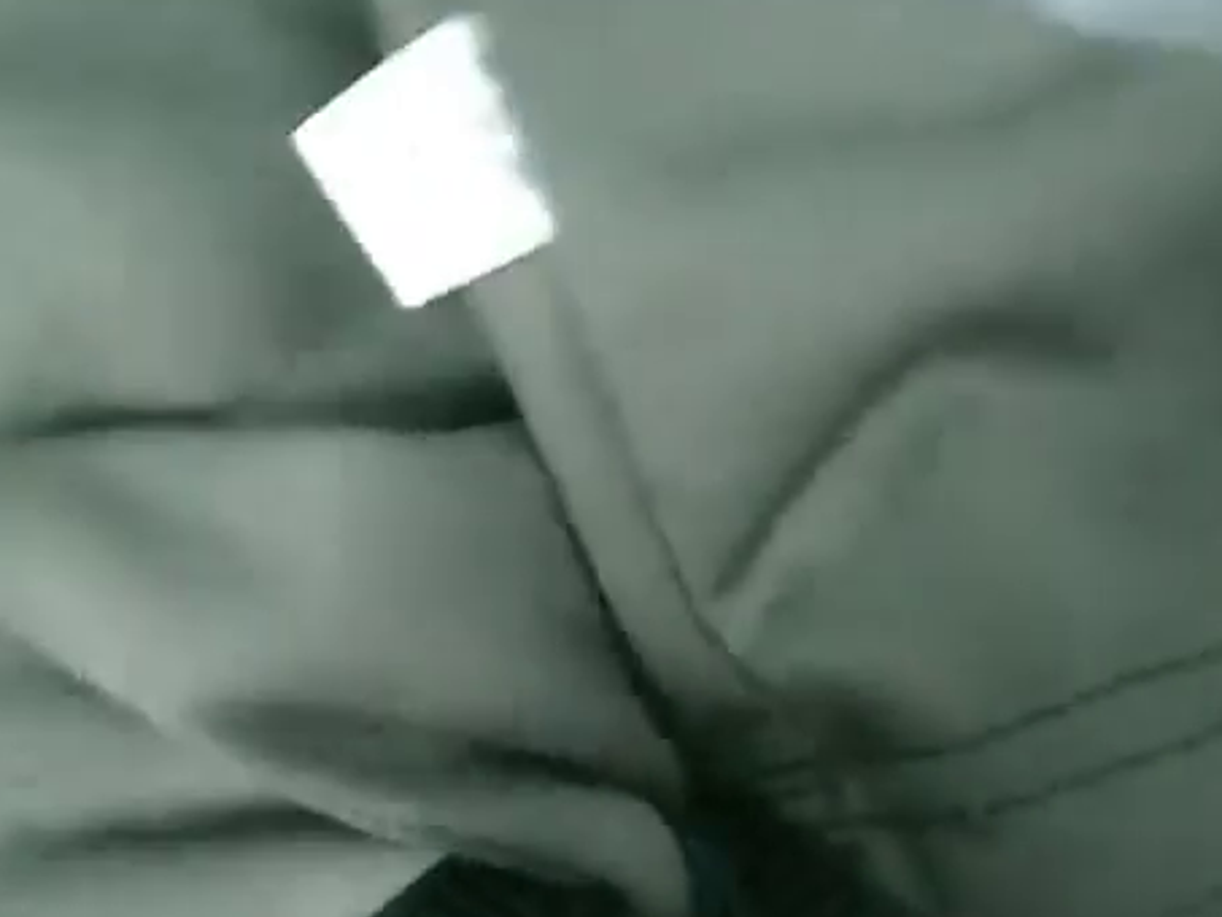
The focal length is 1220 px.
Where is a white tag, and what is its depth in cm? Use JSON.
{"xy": [424, 230], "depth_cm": 13.5}
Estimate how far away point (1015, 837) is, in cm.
13.7
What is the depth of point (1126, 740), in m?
0.14
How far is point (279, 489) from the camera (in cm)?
13.8
